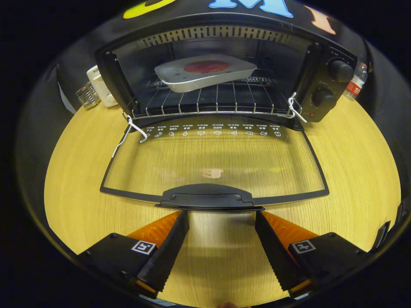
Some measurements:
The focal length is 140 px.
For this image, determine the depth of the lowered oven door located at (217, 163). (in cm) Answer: About 19.0 centimetres
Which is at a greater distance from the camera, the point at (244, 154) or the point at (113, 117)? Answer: The point at (113, 117)
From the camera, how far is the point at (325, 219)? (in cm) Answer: About 11.6 centimetres
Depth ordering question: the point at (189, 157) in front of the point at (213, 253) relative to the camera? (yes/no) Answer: No
